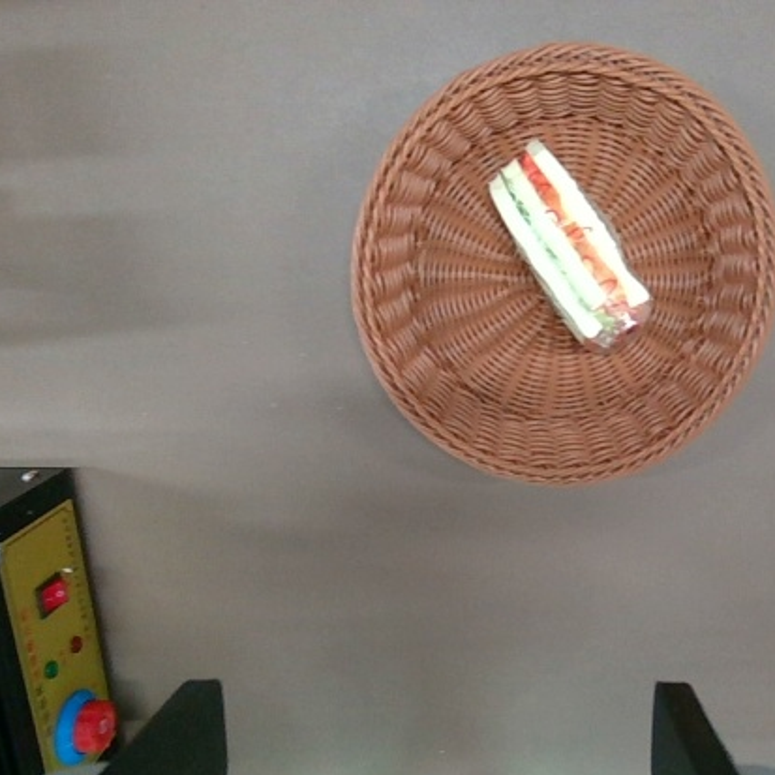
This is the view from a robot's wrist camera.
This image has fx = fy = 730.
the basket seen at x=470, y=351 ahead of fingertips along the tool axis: 0.41 m.
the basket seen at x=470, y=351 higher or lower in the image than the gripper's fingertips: Higher.
